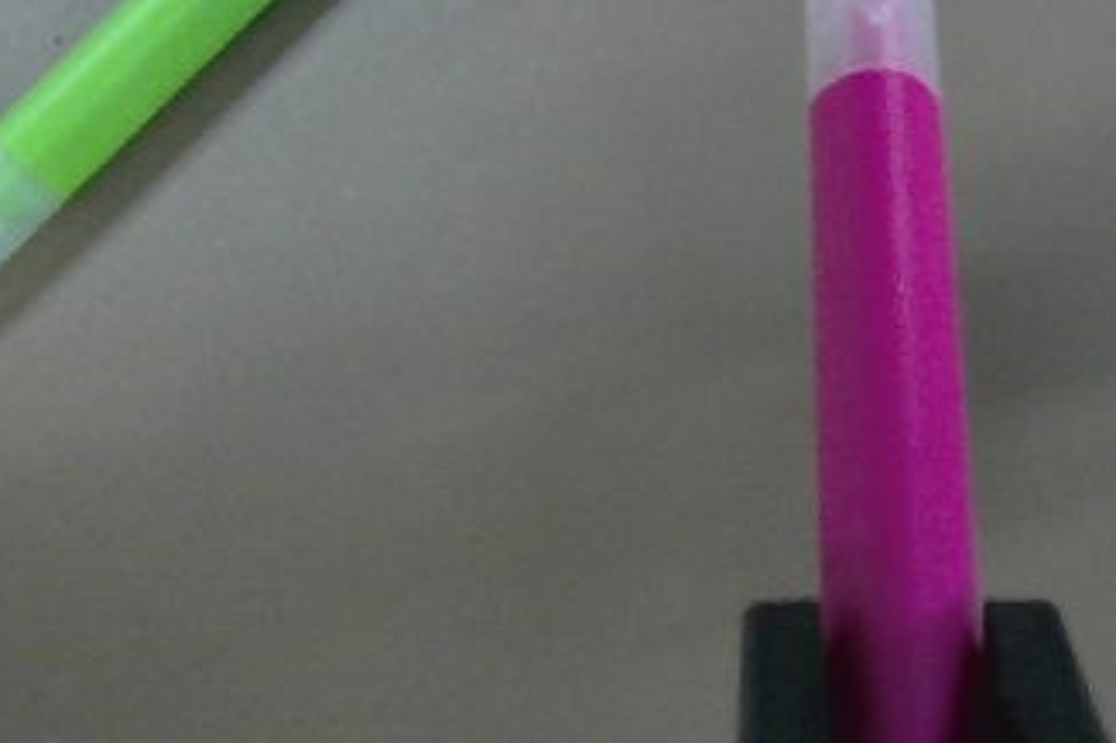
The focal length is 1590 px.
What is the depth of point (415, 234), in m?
0.241
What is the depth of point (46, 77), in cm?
23.4
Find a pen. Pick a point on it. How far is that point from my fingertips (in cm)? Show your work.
Where the fingertips would meet: at (901, 710), depth ~ 16.0 cm
Pen: at (97, 101), depth ~ 23.4 cm
Ahead = object depth - fingertip depth = 23.4 - 16.0 = 7.4 cm
Right of the fingertips ~ -11.2 cm
Down from the fingertips ~ -6.3 cm
Straight-line distance = sqrt(ahead**2 + right**2 + down**2) = sqrt(7.4**2 + (-11.2)**2 + (-6.3)**2) = 14.8 cm
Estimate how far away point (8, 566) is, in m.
0.222
